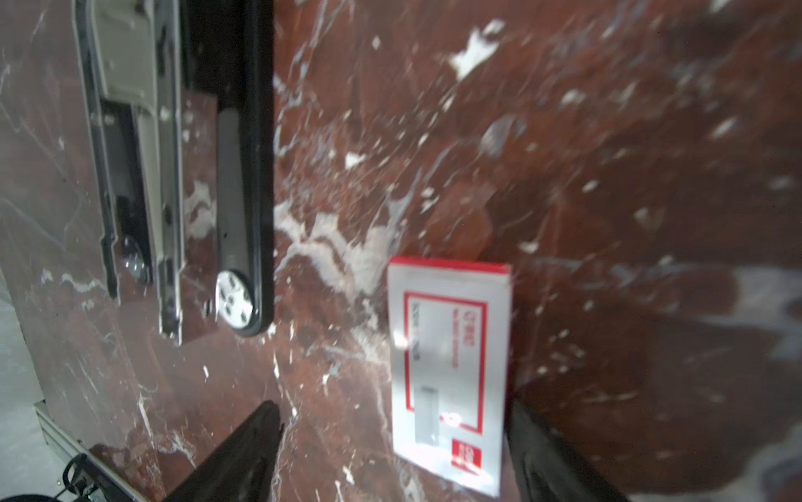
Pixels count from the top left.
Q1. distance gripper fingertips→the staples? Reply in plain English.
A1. The gap from the gripper tips to the staples is around 2.6 centimetres.

